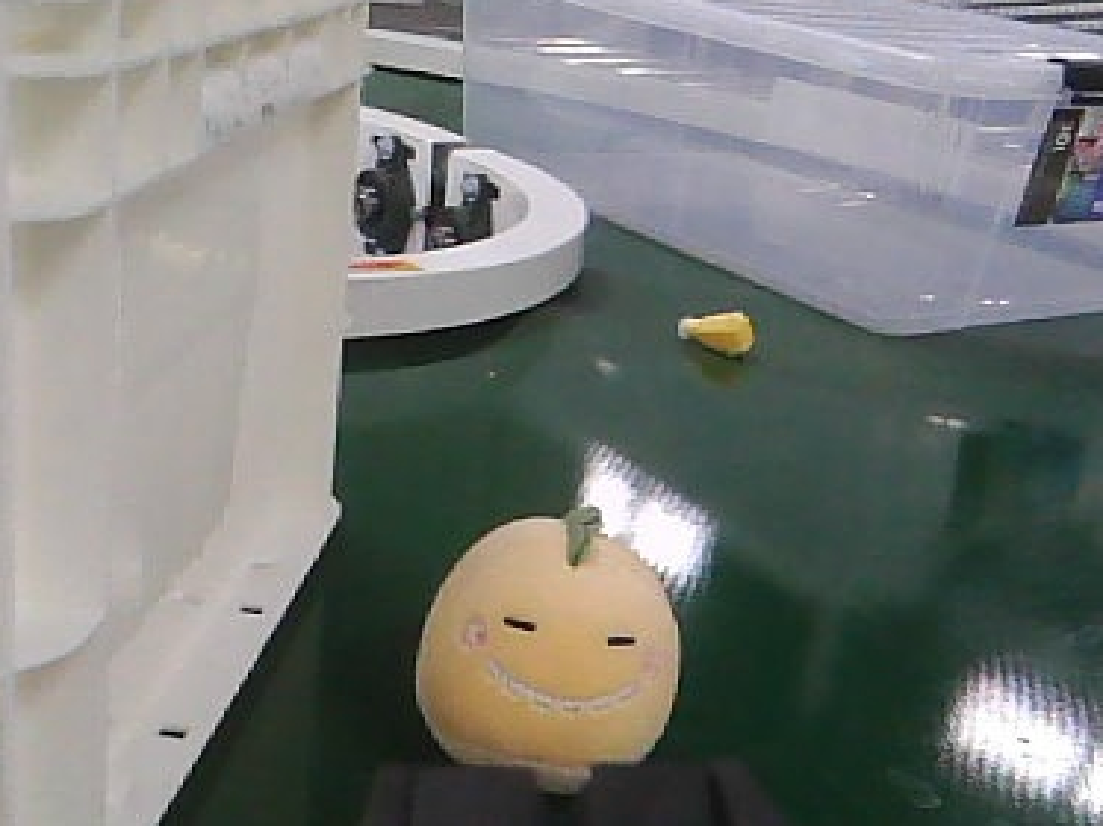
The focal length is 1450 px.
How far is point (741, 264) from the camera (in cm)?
102.2
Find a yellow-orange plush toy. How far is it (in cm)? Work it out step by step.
Pixel: (550, 632)
Endpoints: (432, 608), (675, 679)
Size in the image = √((675 - 432)² + (679 - 608)²) = 253 px
Real size ≈ 7.0 cm
Distance = focal length × real size / size in the image = 1450 × 7.0 / 253 = 40.1 cm
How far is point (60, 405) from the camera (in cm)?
27.9
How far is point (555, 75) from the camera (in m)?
1.16
